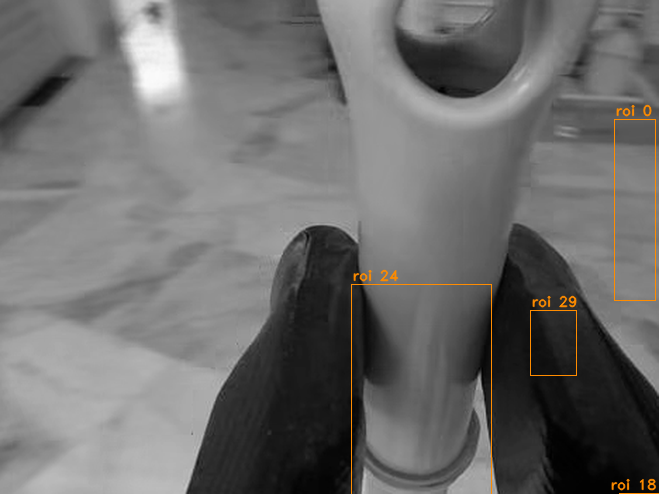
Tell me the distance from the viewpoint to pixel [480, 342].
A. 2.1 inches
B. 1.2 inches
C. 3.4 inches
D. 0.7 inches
C.
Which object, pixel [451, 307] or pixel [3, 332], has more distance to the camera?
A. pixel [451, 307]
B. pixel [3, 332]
B.
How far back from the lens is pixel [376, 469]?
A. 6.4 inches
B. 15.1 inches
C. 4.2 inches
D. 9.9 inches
C.
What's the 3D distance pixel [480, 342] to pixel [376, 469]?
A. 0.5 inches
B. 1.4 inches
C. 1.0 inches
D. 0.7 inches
B.
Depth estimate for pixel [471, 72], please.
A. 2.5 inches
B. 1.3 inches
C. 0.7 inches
A.
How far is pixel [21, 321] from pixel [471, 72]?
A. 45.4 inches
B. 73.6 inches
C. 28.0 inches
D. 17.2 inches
A.
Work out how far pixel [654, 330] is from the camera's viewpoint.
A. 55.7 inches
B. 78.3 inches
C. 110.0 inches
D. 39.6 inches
D.
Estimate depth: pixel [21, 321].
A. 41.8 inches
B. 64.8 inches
A.
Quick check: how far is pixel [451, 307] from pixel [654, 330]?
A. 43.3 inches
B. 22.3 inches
A.
